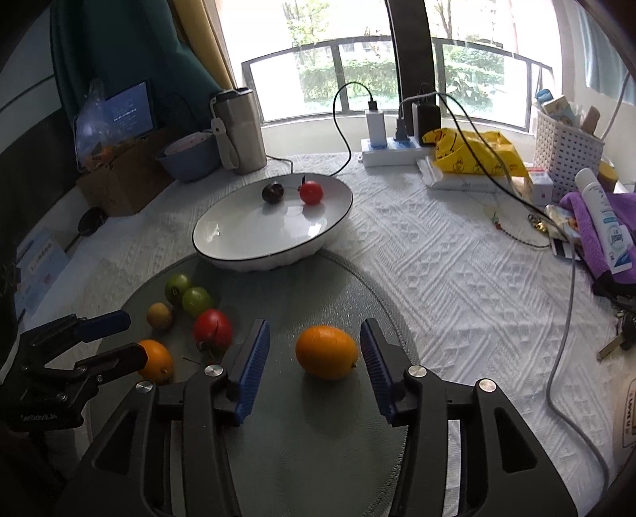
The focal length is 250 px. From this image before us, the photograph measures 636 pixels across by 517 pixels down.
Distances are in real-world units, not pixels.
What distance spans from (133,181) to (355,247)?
46.9 centimetres

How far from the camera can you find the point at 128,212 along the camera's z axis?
1.342 ft

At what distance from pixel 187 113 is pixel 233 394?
2.255 ft

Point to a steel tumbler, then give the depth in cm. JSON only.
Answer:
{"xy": [241, 131], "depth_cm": 36.9}

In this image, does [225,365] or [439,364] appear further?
[439,364]

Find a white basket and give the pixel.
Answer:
(566,149)

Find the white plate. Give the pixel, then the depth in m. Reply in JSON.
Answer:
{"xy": [239, 238], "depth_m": 0.264}

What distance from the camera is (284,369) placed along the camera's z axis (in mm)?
152

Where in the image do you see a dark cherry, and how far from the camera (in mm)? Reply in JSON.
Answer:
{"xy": [272, 192], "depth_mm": 296}

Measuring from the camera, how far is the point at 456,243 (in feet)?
0.671

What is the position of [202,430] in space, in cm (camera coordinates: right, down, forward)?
(-3.0, 4.6, 4.9)

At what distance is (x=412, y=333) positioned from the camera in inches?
6.06

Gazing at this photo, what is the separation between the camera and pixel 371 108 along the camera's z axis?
33.4 cm

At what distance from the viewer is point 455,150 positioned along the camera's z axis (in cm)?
24.3

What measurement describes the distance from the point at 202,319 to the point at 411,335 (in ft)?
0.481

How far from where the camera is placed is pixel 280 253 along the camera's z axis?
18.7 centimetres

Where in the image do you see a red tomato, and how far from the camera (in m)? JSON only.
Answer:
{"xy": [311, 192], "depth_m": 0.275}

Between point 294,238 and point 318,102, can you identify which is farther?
point 318,102

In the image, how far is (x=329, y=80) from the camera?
149.5 centimetres

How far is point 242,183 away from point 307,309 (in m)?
0.295

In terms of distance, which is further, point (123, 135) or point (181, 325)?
point (123, 135)

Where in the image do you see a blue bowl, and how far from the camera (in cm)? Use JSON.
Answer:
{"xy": [187, 157], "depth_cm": 40.1}

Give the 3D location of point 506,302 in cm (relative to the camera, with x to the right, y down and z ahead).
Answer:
(15.1, 3.3, 14.7)
